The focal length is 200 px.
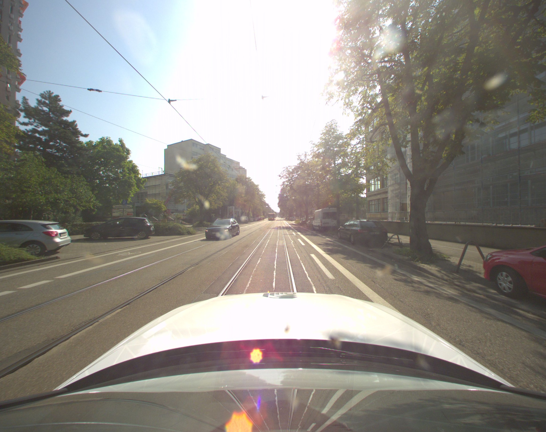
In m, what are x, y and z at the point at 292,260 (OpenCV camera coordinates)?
(0.52, 1.54, 6.91)

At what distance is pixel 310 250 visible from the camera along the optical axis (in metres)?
8.82

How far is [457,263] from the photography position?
6.29 m

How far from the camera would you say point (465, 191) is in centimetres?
2022

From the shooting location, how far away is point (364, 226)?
37.1 ft

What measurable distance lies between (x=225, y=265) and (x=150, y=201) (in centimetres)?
4246

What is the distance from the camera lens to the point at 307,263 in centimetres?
650

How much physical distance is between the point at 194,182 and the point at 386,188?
30507mm

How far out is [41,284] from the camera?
482 centimetres

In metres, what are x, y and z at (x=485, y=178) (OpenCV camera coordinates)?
(16.82, -2.90, 16.46)

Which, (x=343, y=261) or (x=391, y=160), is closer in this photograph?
(x=343, y=261)

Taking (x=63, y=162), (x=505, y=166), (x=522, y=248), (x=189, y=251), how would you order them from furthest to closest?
(x=63, y=162) → (x=505, y=166) → (x=189, y=251) → (x=522, y=248)

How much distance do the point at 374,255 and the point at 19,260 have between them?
490 inches

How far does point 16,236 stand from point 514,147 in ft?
92.3

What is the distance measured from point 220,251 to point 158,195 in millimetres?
48701

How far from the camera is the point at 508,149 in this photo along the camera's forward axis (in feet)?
48.6

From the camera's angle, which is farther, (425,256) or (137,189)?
(137,189)

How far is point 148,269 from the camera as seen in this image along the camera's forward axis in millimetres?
6083

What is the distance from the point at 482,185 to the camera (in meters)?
16.8

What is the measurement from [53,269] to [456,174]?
2750 centimetres

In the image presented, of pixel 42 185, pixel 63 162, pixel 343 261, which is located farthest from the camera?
pixel 63 162

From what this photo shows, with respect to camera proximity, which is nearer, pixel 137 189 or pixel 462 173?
pixel 462 173

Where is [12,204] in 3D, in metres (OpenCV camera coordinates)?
(-19.28, -0.71, 14.92)
